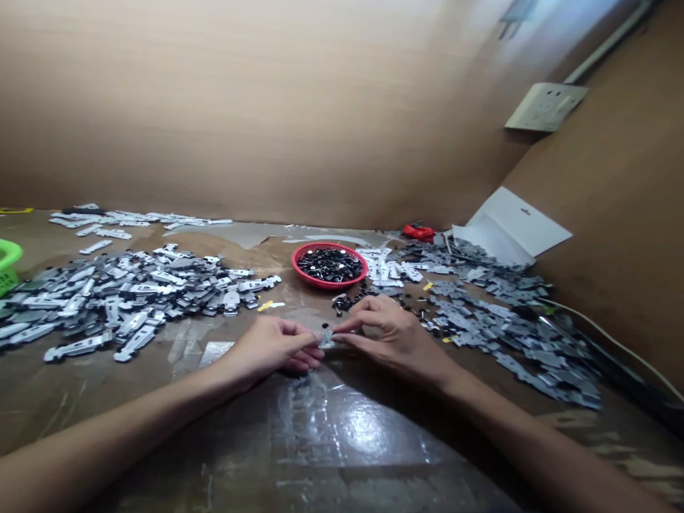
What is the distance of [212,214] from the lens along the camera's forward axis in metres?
0.579

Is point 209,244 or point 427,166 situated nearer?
point 209,244

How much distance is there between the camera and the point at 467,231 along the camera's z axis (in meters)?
0.723

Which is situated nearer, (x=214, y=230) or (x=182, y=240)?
(x=182, y=240)

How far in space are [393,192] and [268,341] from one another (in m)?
0.529

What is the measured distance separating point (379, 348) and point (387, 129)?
50.8 centimetres

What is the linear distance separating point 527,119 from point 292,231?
546mm

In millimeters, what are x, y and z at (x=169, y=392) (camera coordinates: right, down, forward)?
(-147, 155, 196)

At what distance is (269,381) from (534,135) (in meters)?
0.771

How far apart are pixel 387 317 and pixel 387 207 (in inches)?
17.94

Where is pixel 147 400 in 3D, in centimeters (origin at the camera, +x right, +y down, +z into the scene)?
(-16.1, 15.9, 18.6)

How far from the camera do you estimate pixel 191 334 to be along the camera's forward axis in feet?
1.030

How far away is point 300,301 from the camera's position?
0.418 m

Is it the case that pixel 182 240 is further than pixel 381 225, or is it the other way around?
pixel 381 225

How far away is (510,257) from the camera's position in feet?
2.028

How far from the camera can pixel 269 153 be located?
0.470 meters

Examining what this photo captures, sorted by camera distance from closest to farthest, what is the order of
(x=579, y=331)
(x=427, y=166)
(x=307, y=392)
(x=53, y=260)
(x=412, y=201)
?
(x=307, y=392) < (x=53, y=260) < (x=579, y=331) < (x=427, y=166) < (x=412, y=201)

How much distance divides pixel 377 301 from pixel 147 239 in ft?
1.636

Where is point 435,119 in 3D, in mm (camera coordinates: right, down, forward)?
(175, -350, 497)

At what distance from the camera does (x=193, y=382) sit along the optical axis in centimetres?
20.7

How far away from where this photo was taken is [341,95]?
16.26 inches

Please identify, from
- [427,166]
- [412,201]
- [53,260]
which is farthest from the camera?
[412,201]

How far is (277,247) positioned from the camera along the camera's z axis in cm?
53.8
